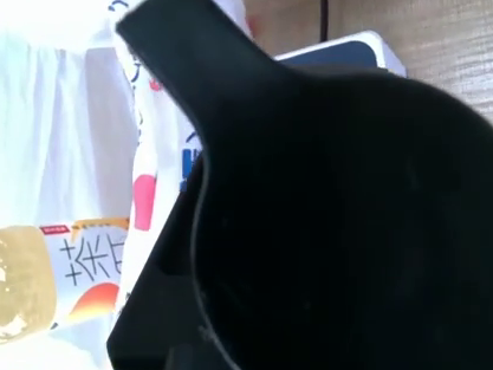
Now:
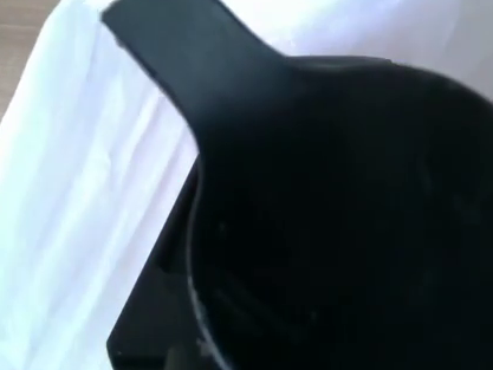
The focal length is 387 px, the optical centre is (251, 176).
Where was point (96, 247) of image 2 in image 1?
[27, 130]
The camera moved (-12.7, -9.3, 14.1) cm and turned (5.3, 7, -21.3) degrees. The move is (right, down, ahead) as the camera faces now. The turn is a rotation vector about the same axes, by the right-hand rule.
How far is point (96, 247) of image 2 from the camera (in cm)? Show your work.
Same point in image 1: (27, 130)
Lens distortion: small
Corrected for the turn = (27, 130) rotated by (-5.3, -7, 21.3) degrees = (-7, 71)
Shift in y = 71 - 247 = -176 px
Pixels from centre = 71 - 176 = -105 px
Depth = (focal length * move down - pixels from centre * move ahead) / shift = (387 * (-9.3) - (-105) * 14.1) / (-176) = (-3599.1 - (-1480.5)) / (-176) = -2118.6 / (-176) = 12.0 cm
